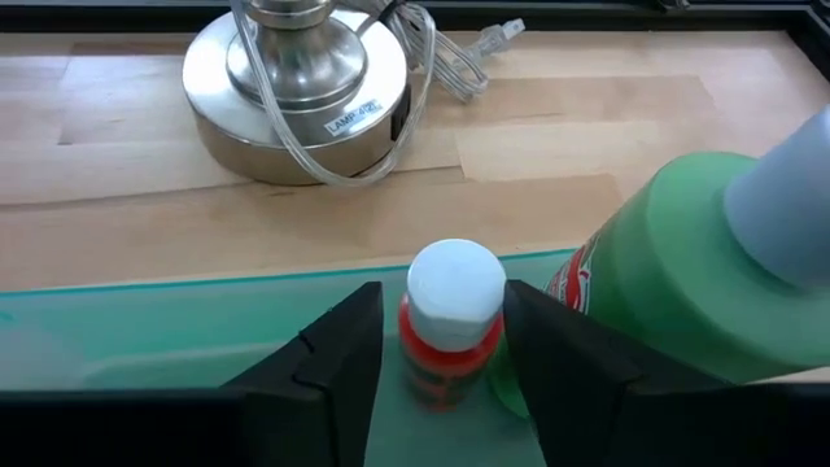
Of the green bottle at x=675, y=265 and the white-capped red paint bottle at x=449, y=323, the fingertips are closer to the white-capped red paint bottle.
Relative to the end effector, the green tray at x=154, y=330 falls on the left.
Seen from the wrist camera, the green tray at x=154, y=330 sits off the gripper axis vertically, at six centimetres down.
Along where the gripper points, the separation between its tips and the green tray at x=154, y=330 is seven centimetres.
